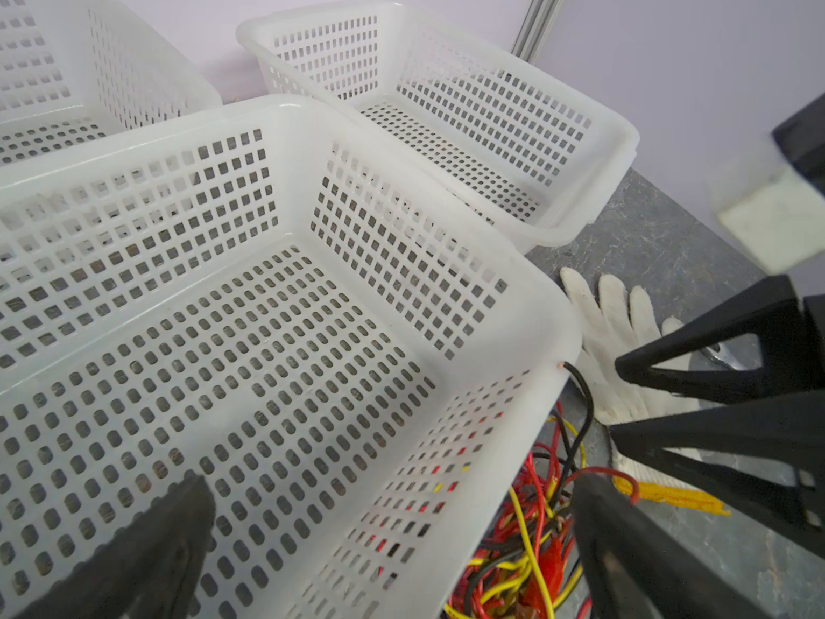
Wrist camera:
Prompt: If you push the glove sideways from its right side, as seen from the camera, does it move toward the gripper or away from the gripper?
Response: Toward the gripper

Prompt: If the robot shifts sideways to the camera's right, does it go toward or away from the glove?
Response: Toward

